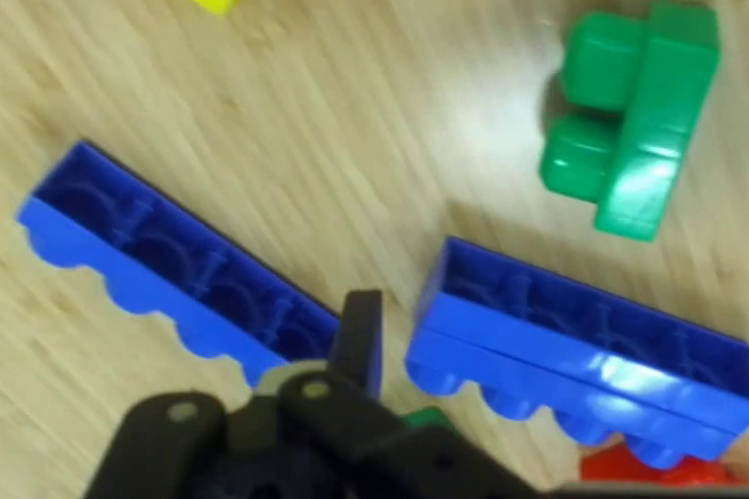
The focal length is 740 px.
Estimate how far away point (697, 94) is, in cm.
19.8
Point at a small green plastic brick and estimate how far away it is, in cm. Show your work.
Position in the image: (637, 74)
Endpoints: (593, 202), (660, 2)
Apparent span = sqrt((660 - 593)^2 + (202 - 2)^2) = 211 px
Physical span ≈ 6.1 cm
Depth = focal length * physical span / apparent span = 740 * 6.1 / 211 = 21.4 cm
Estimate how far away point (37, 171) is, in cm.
28.7
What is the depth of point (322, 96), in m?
0.250
